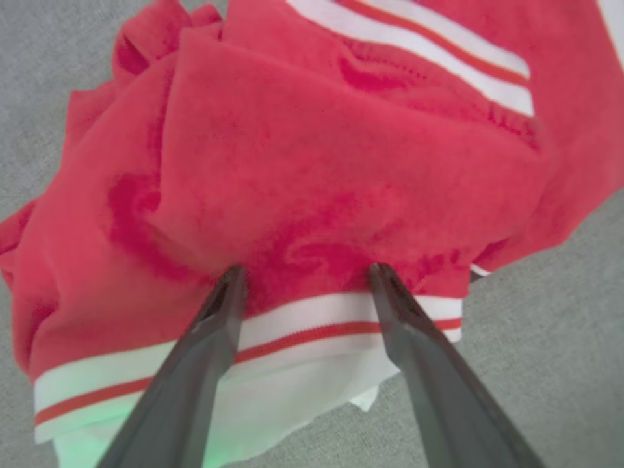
- 70 millimetres — is the spot at (608, 418) closer than that to the camera?
= No
- 200 millimetres — is the spot at (73, 65) closer than that to the camera?
= Yes
- 200 millimetres — is the spot at (578, 298) closer than that to the camera?
= Yes
- 300 millimetres — is the spot at (623, 358) closer than that to the camera?
= Yes
- 40 millimetres — is the spot at (407, 337) closer than that to the camera?
= No
